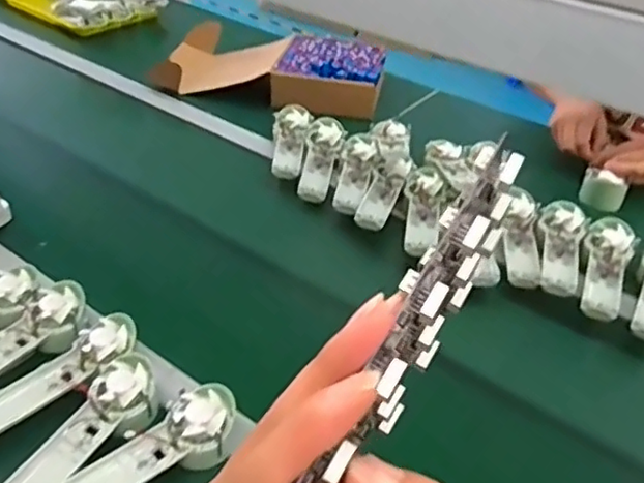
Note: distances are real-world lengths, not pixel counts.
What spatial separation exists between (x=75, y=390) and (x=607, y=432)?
53.1 cm

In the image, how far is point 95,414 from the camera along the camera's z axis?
0.62 meters

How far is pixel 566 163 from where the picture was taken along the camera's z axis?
43.39 inches

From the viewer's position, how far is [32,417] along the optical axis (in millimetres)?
622

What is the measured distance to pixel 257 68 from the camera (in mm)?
1173

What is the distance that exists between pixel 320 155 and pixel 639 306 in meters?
0.50

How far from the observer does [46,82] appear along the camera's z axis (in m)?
1.63

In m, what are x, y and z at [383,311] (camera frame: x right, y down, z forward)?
(0.019, 0.021, 0.196)

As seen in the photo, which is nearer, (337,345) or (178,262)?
(337,345)

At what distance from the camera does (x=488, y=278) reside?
79.0 cm

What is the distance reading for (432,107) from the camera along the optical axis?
1.16m

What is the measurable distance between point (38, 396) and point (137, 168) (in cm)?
114.3

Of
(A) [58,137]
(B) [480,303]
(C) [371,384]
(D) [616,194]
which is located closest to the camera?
(C) [371,384]

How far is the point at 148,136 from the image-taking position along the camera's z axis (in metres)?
1.66

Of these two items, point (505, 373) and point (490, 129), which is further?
point (490, 129)

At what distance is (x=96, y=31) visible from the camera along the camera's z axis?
1.41 metres

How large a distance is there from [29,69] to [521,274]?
1.36 meters

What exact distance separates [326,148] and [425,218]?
0.22 metres

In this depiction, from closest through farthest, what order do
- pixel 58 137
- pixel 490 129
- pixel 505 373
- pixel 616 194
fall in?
pixel 505 373 → pixel 616 194 → pixel 490 129 → pixel 58 137

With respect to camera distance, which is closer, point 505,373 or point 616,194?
point 505,373

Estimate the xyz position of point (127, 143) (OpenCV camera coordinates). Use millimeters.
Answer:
(-505, -257, 1680)

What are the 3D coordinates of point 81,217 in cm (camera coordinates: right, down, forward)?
(-47.6, -4.8, 127.9)

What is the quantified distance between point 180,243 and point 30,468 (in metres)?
0.62
